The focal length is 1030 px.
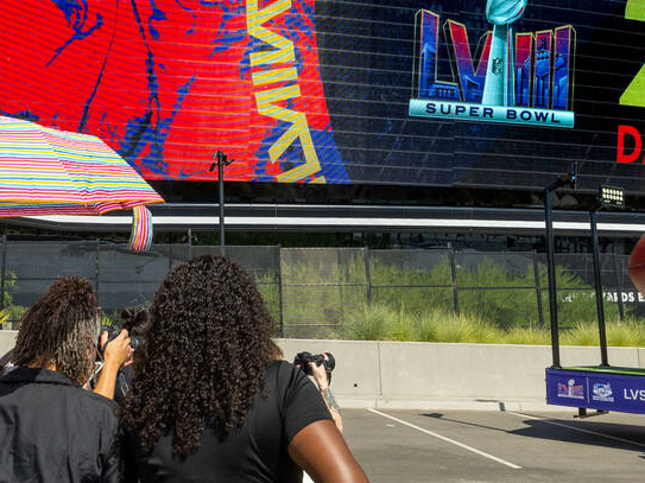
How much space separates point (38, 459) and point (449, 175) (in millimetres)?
34169

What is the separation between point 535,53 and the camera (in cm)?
3734

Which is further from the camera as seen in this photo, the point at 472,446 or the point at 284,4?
the point at 284,4

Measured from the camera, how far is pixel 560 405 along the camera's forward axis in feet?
55.1

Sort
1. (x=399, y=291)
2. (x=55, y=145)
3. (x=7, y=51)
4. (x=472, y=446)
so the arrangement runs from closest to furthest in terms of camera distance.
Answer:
(x=55, y=145) < (x=472, y=446) < (x=399, y=291) < (x=7, y=51)

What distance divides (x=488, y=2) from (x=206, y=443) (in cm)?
3518

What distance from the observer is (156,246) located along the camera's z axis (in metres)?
29.8

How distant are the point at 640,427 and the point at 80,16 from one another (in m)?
22.8

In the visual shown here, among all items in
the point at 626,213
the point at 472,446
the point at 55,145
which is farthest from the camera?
the point at 626,213

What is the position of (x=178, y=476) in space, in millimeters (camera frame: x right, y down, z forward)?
(-409, 664, 3021)

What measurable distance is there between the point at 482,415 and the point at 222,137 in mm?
17578

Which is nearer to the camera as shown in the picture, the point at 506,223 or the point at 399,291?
the point at 399,291

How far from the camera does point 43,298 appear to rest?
12.4 feet

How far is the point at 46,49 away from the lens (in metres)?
33.2

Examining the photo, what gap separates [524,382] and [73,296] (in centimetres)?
1926

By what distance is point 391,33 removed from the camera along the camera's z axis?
35.4 metres

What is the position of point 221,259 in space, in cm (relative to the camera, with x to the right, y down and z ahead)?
(-32, 5, 325)

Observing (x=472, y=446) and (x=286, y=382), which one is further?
(x=472, y=446)

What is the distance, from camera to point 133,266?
28.2 meters

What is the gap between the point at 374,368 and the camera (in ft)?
71.8

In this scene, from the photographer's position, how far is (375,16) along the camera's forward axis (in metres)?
35.1

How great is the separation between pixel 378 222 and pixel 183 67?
874 centimetres

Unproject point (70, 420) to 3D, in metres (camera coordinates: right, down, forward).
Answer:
(-0.79, 0.56, 3.30)
